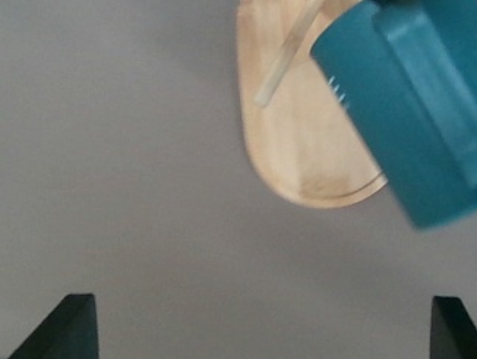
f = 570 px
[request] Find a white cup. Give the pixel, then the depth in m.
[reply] This photo doesn't show any white cup.
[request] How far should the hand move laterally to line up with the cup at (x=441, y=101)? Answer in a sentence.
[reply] The side offset from the fingertips to the cup at (x=441, y=101) works out to 0.062 m to the right.
